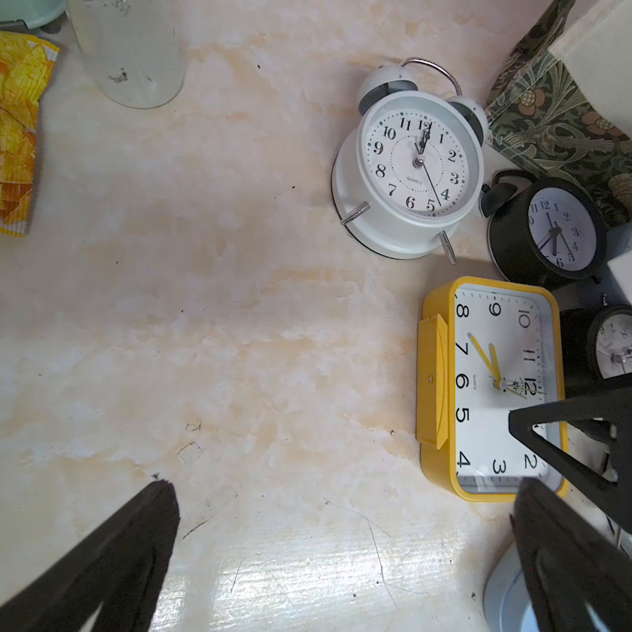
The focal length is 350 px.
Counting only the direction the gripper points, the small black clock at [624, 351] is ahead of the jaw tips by 18.2 centimeters.
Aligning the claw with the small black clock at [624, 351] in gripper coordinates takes 23.7 centimeters right and 7.8 centimeters down.
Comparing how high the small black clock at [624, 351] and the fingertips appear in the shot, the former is higher.
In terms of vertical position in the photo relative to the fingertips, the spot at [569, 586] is further down.
